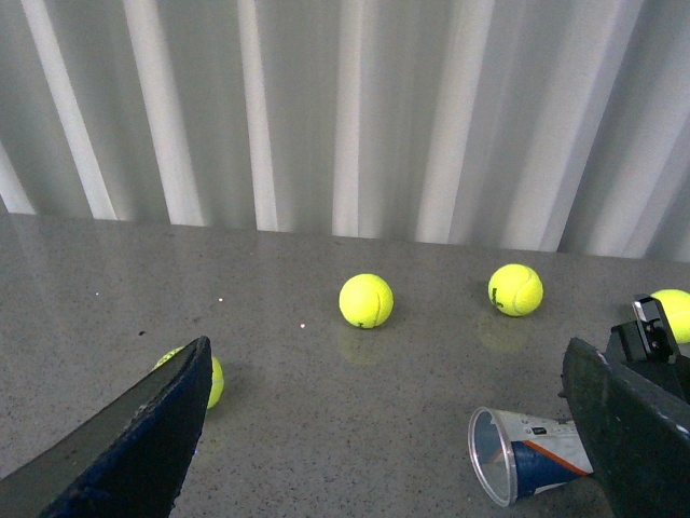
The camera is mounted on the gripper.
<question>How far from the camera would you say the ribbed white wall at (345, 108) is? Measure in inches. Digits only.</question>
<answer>26</answer>
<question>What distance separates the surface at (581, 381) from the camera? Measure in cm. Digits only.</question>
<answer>9</answer>
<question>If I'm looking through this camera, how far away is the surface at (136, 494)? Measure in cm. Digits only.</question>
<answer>7</answer>
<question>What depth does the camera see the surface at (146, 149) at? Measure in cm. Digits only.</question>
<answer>74</answer>
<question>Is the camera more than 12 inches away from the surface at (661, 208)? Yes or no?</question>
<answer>Yes</answer>
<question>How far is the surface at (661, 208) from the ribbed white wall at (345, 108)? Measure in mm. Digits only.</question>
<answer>537</answer>
